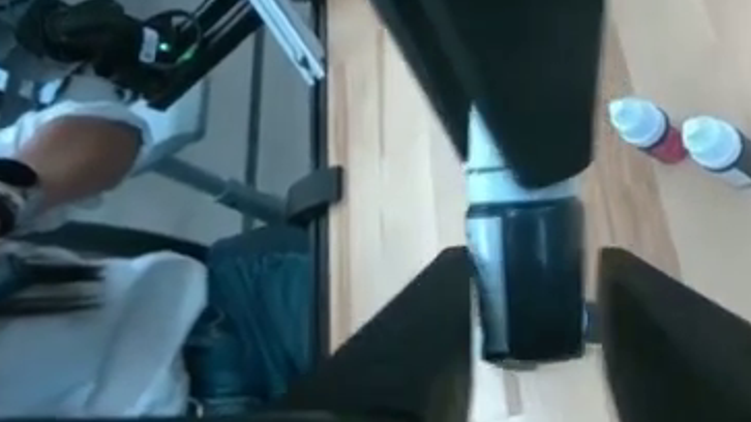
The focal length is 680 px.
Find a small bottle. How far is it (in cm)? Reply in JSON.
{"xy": [725, 152], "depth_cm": 24.4}
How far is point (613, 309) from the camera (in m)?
0.094
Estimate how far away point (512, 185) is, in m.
0.097
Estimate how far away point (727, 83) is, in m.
0.286
